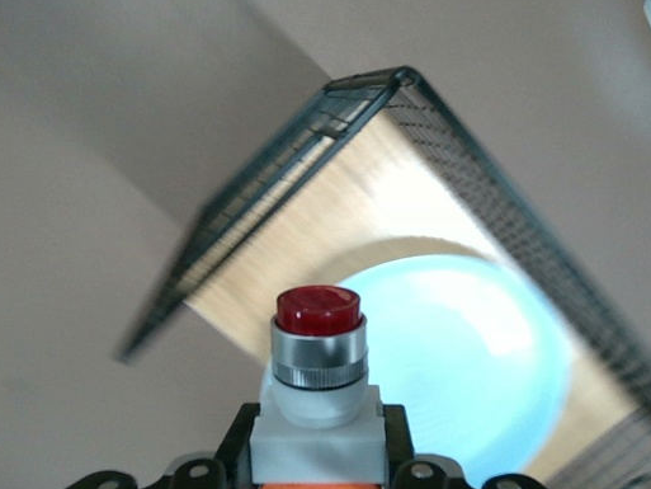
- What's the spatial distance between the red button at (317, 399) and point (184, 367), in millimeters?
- ~370 millimeters.
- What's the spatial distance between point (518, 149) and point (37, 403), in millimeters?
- ~499 millimeters.
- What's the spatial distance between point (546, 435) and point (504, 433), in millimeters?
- ~26 millimeters.
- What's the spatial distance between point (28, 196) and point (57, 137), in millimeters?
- ~55 millimeters.
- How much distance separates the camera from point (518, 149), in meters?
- ~0.434 meters.
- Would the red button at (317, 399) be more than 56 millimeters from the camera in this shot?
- Yes.
